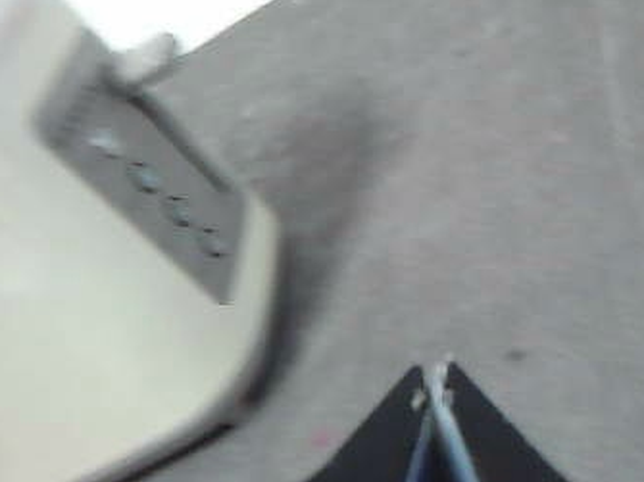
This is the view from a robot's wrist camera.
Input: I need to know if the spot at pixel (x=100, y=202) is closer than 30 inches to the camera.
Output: Yes.
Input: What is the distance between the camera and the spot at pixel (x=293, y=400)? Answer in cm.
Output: 39 centimetres.
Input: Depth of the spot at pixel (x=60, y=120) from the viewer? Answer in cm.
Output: 34 centimetres.
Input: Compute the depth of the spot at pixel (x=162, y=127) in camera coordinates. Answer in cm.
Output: 40 centimetres.
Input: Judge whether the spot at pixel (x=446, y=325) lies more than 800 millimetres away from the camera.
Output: No.
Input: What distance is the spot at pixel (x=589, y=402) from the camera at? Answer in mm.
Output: 288 millimetres.
